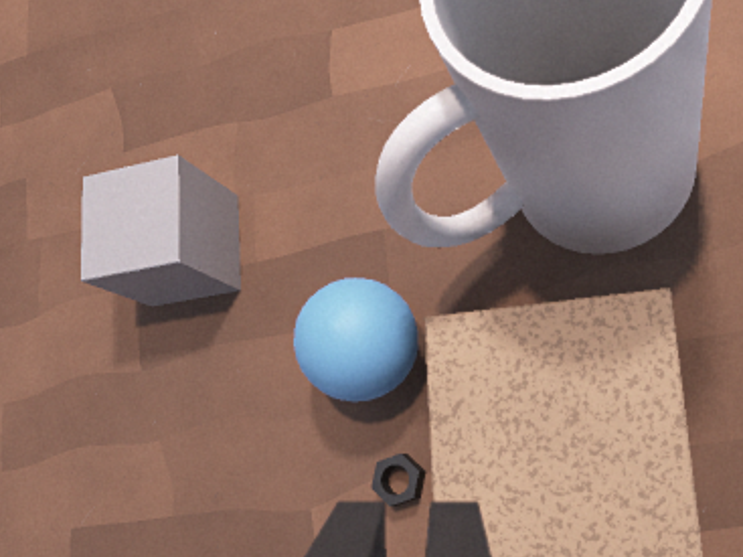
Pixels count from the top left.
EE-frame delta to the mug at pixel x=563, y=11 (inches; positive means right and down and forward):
[+2, -5, +4]
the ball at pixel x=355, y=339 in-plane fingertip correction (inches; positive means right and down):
[-1, -1]
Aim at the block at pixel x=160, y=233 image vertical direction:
up
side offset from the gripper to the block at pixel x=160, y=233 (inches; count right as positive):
-4
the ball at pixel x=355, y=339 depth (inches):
10
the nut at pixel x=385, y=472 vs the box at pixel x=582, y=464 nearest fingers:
box
